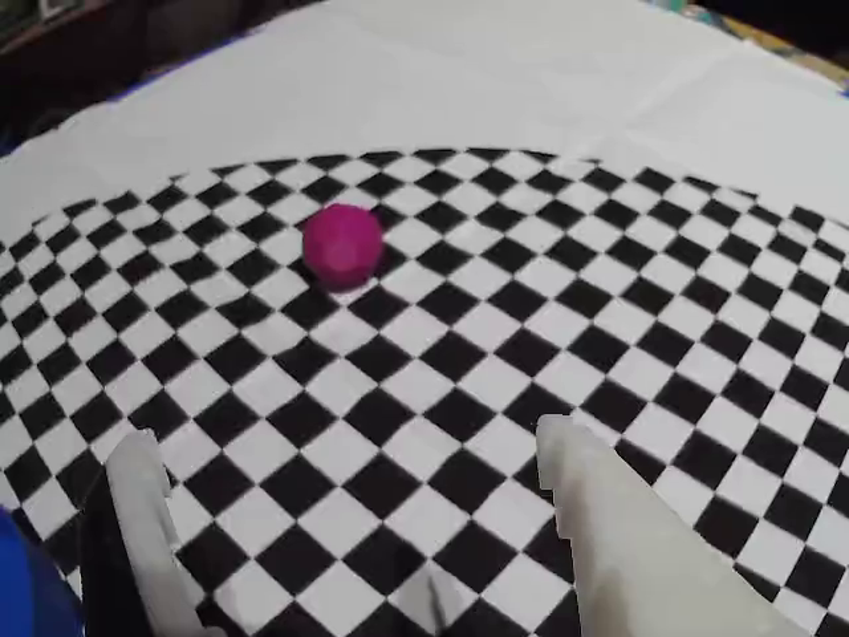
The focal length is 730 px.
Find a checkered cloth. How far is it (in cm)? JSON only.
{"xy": [346, 434], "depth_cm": 24.9}
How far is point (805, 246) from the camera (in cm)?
33.8
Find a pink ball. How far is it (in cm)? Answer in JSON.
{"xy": [342, 238], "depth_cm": 28.0}
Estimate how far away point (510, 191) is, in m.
0.36
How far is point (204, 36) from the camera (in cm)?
114.4
